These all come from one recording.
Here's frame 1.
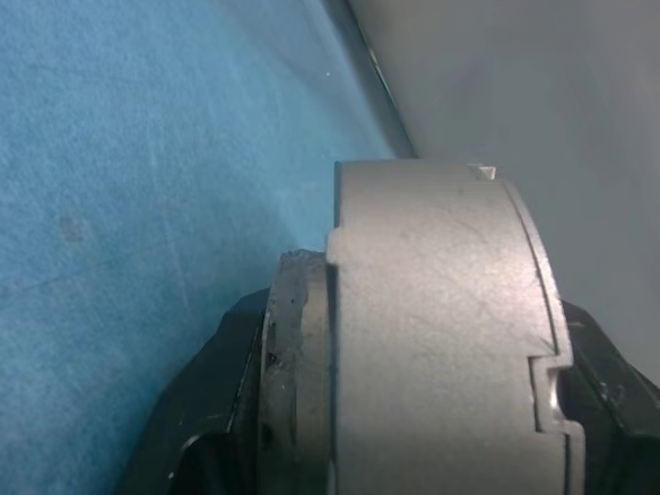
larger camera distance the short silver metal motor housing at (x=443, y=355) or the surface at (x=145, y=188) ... the surface at (x=145, y=188)
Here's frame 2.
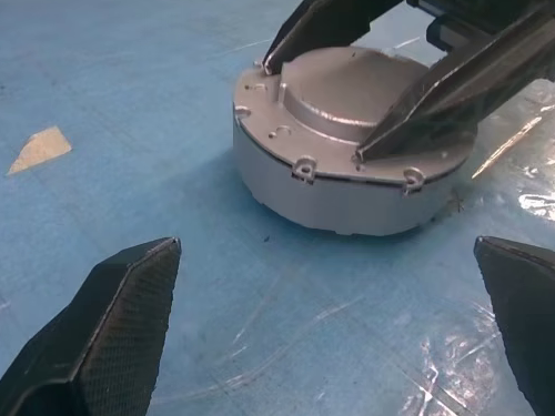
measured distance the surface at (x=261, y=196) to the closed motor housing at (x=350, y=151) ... 36 millimeters
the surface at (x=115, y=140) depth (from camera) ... 214 millimeters
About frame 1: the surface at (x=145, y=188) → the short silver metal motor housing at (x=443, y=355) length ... 83 millimeters
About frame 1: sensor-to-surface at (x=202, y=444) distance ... 61 millimeters
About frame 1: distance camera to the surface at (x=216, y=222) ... 130 millimeters
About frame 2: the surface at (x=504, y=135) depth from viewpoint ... 225 millimeters
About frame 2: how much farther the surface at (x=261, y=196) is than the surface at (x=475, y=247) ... 60 millimeters
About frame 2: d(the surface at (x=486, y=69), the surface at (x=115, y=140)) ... 164 millimeters
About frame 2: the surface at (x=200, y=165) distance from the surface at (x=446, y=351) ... 126 millimeters
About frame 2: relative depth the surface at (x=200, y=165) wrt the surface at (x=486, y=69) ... 66 millimeters
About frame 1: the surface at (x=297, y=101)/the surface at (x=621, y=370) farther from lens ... the surface at (x=297, y=101)
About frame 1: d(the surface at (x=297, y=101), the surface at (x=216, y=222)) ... 144 millimeters
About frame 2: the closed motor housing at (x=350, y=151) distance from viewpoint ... 144 millimeters
